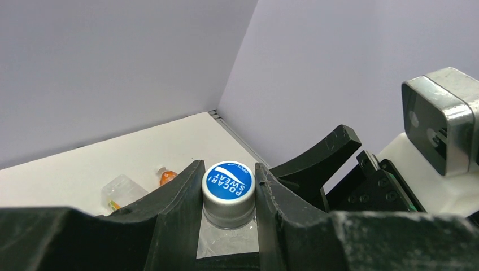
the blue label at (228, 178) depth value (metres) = 0.129
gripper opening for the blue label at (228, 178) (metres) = 0.024
